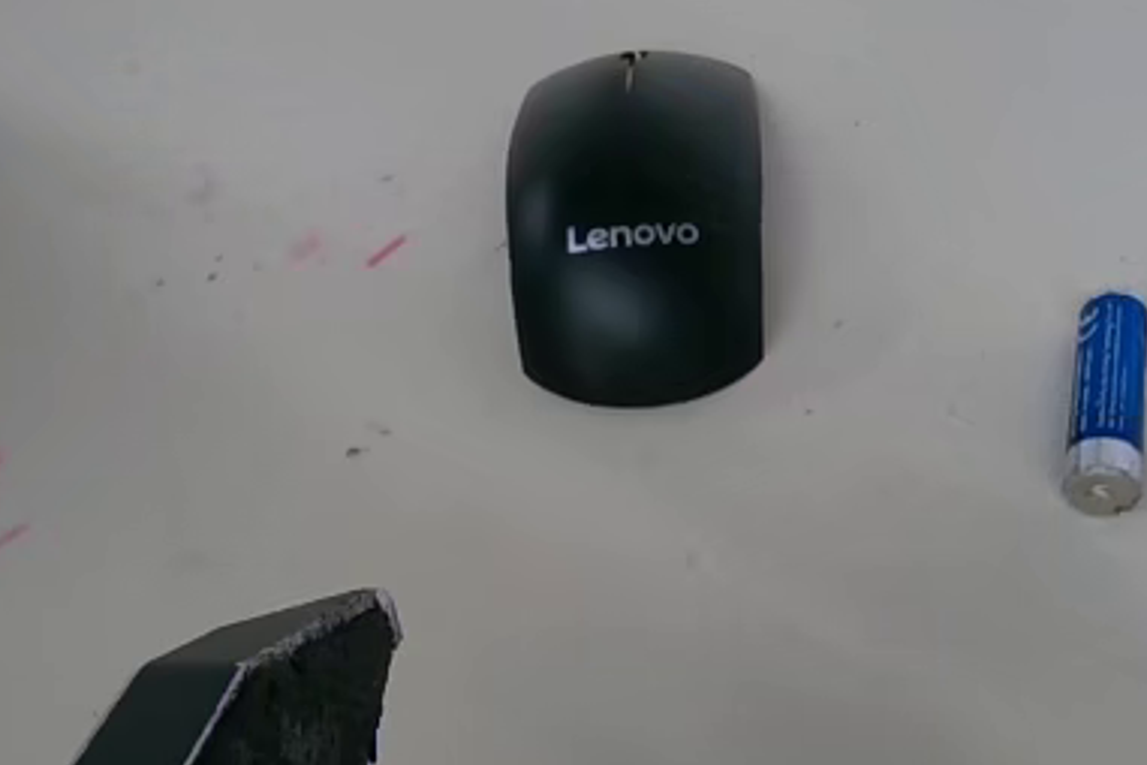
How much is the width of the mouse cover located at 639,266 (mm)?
approximately 52 mm
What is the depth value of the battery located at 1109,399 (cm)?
approximately 22.0 cm
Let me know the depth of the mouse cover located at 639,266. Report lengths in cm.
approximately 23.2 cm
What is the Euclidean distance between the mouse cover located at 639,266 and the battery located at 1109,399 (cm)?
approximately 9.3 cm
